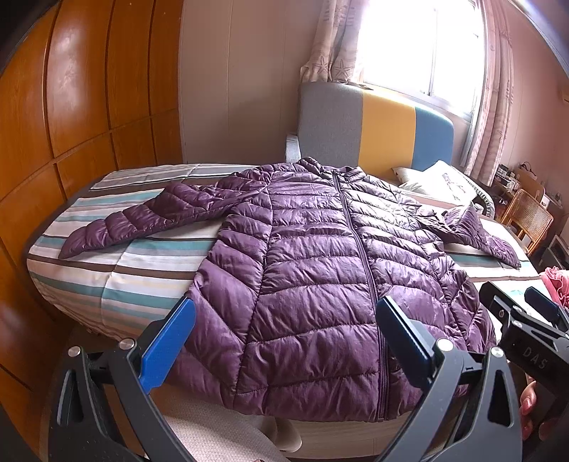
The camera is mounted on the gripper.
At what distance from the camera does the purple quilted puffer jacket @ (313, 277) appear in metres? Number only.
0.268
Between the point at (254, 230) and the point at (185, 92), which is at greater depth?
point at (185, 92)
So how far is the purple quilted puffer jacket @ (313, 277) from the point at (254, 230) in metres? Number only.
0.129
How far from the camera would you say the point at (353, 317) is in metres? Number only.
0.225
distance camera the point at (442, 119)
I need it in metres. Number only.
1.052
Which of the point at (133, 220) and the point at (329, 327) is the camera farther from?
point at (133, 220)
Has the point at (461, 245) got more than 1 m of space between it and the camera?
no
